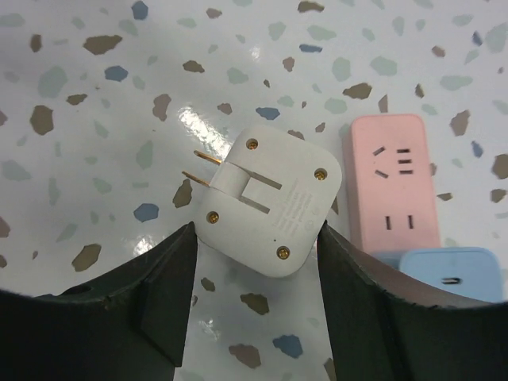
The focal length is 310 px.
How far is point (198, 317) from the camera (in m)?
0.189
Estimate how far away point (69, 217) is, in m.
0.197
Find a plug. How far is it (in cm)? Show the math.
Pixel: (271, 194)
Edges: (226, 255), (283, 133)
Span in the image = sqrt((283 - 226)^2 + (255 - 133)^2) = 135 px
Actual span: about 6.4 cm
Distance from the camera = focal length * actual span / span in the image = 310 * 6.4 / 135 = 14.7 cm
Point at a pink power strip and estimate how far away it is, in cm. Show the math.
Pixel: (390, 188)
Edges: (382, 115), (396, 251)
Span in the image = sqrt((396 - 382)^2 + (251 - 115)^2) = 137 px
Actual span: about 7.9 cm
Distance from the camera = focal length * actual span / span in the image = 310 * 7.9 / 137 = 17.9 cm
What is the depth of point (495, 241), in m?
0.202
